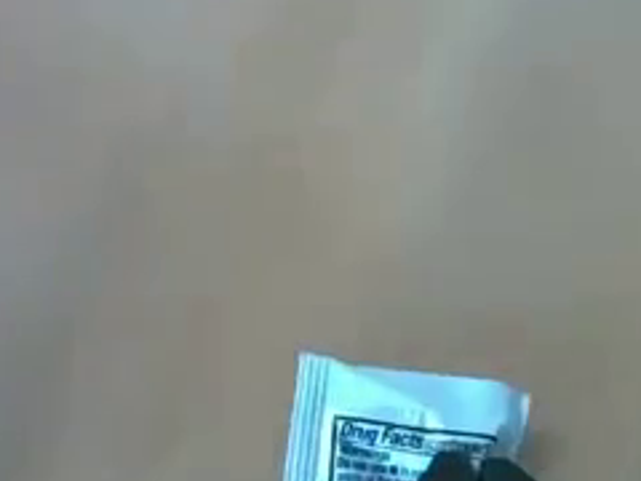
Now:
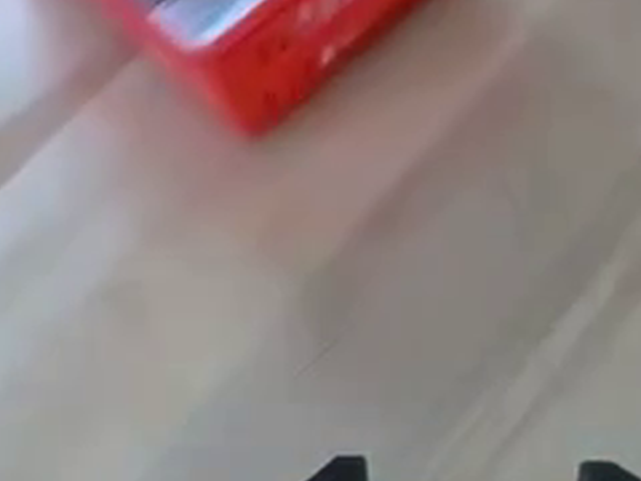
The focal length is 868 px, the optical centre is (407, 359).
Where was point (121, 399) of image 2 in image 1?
out of view
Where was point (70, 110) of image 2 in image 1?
out of view
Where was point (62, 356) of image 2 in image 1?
out of view
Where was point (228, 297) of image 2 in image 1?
out of view
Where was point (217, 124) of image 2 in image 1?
out of view
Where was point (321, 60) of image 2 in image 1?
out of view
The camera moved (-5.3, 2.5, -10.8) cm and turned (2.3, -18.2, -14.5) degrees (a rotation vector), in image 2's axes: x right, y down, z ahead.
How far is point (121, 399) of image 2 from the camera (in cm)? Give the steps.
In image 1: out of view, so can't triangulate
Depth by eye ~ 21.1 cm
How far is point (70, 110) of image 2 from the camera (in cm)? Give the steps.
In image 1: out of view, so can't triangulate
Depth by eye ~ 24.0 cm
